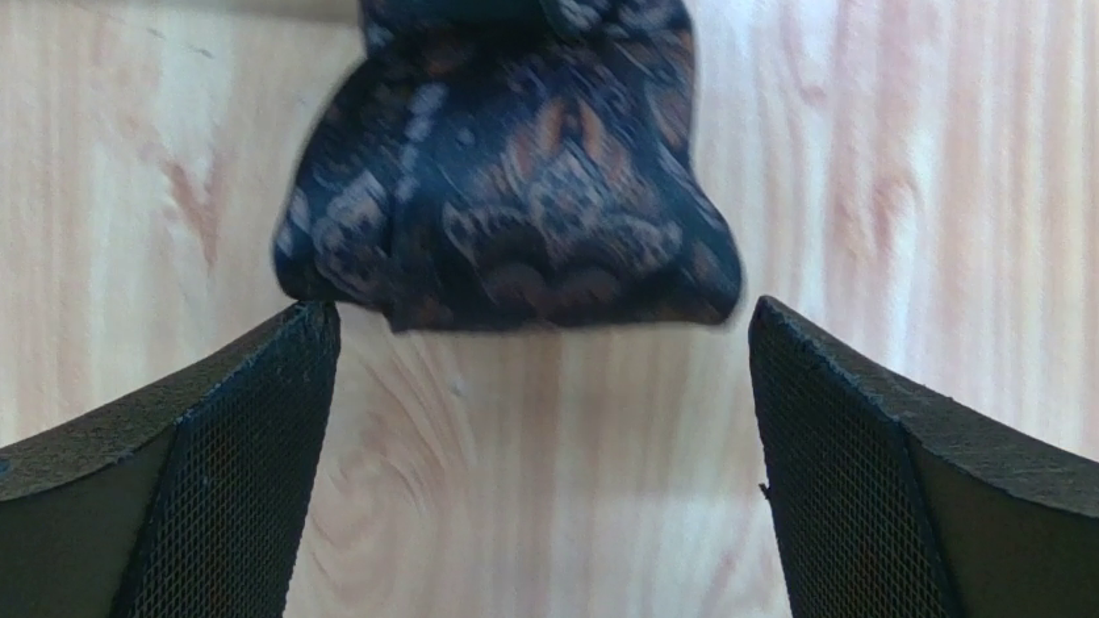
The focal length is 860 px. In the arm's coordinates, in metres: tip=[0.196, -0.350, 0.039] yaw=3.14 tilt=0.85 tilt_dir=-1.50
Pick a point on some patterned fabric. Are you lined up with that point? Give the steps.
Patterned fabric: pixel (501, 209)
Going straight down, the gripper lands at: (541, 322)
Offset right in the image: about -0.006 m
Offset up in the image: about 0.020 m
Image right, in the arm's axes = (cos(yaw), sin(yaw)) = (cos(3.14), sin(3.14)) = (-1.000, 0.002)
Image up, in the arm's axes = (-sin(yaw), cos(yaw)) = (-0.002, -1.000)
Move = offset right * image right + offset up * image up = -0.006 * (-1.000, 0.002) + 0.020 * (-0.002, -1.000) = (0.006, -0.020) m
Goal = tip + move = (0.196, -0.350) + (0.006, -0.020) = (0.202, -0.370) m
Length of the move = sqrt(0.006^2 + (-0.020)^2) = 0.021 m
Lined up (within 0.02 m)? 0.021 >= 0.02, so no
